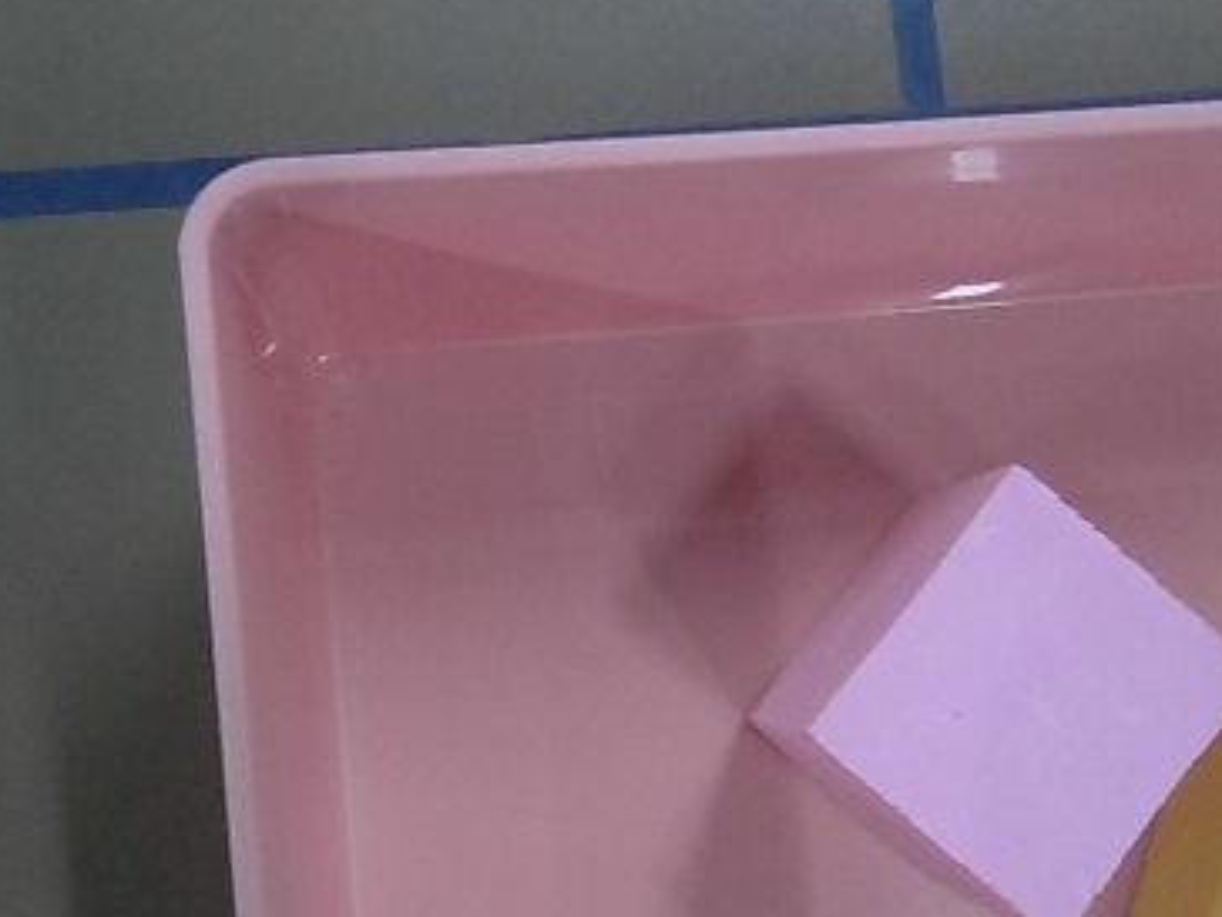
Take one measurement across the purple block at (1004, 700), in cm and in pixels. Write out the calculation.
True span: about 6.6 cm
Edges: (902, 832), (1119, 553)
Span in the image = sqrt((1119 - 902)^2 + (832 - 553)^2) = 353 px
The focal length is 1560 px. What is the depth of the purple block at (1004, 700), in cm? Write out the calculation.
Distance = focal length * true span / span in the image = 1560 * 6.6 / 353 = 29.2 cm
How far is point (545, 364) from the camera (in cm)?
34.3
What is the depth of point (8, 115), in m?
0.335
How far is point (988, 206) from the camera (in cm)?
28.8
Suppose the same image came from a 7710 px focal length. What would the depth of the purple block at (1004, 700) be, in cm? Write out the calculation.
Distance = focal length * true span / span in the image = 7710 * 6.6 / 353 = 144.2 cm
